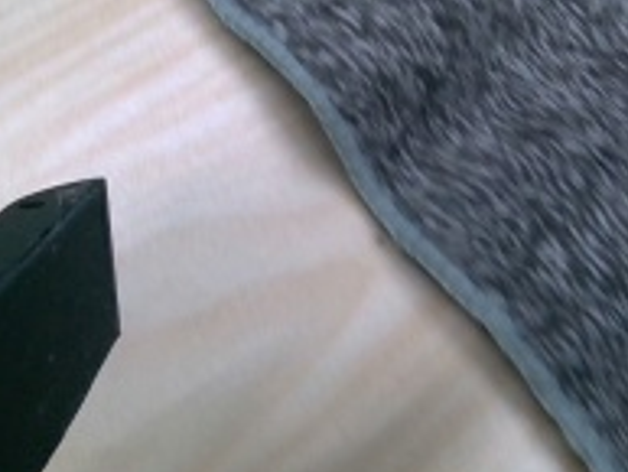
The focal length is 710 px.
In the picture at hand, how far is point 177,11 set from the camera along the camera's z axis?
0.160 metres

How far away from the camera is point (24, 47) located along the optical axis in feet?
0.502

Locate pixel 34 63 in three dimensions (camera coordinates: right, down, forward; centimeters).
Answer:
(-6.0, -3.7, 15.2)

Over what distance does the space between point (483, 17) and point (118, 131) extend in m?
0.087

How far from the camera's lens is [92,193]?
0.294 ft

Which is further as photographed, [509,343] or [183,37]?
[183,37]

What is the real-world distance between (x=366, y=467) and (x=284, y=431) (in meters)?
0.016

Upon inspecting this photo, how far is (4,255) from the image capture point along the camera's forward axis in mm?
76

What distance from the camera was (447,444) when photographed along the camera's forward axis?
0.132 m

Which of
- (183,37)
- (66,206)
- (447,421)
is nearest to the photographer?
(66,206)

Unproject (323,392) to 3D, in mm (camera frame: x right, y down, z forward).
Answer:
(2, 29, 133)

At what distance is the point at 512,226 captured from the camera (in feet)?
0.478

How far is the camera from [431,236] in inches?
5.67

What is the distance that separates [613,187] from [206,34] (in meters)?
0.097

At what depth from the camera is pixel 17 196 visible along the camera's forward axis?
141 millimetres

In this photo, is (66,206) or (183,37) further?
(183,37)

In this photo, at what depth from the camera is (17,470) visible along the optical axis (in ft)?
0.243

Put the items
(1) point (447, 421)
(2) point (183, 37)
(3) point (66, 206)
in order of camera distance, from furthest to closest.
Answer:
1. (2) point (183, 37)
2. (1) point (447, 421)
3. (3) point (66, 206)

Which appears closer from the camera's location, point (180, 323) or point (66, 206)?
point (66, 206)

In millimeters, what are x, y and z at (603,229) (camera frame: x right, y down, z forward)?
(61, -1, 147)

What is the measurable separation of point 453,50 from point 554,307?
61 millimetres

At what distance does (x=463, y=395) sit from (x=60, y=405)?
0.079 metres

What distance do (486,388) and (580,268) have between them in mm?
32
